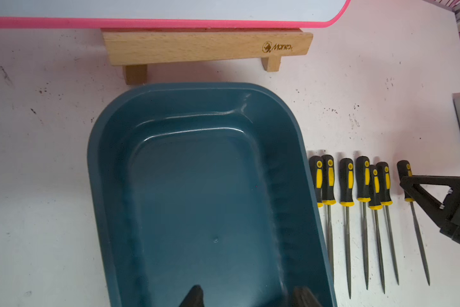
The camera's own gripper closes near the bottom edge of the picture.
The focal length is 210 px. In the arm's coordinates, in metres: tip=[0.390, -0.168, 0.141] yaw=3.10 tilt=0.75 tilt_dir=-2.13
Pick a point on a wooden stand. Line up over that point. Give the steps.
Wooden stand: at (206, 47)
Where the gripper would land: (194, 254)
Error right in the image: about -0.008 m (measured in the arm's xy plane; from this camera angle, the point appears right of the landing spot)
Error up in the image: about 0.164 m
Image right, in the arm's axes = (cos(yaw), sin(yaw)) = (cos(3.10), sin(3.10)) = (-0.999, 0.042)
Image up, in the arm's axes = (-sin(yaw), cos(yaw)) = (-0.042, -0.999)
Move = error right * image right + error up * image up = -0.008 * (-0.999, 0.042) + 0.164 * (-0.042, -0.999) = (0.001, -0.164) m
New position = tip + move = (0.390, -0.168) + (0.001, -0.164) = (0.391, -0.332) m
Distance to move = sqrt(0.001^2 + (-0.164)^2) = 0.164 m
Lined up to begin with (within 0.02 m)? 0.164 >= 0.02, so no
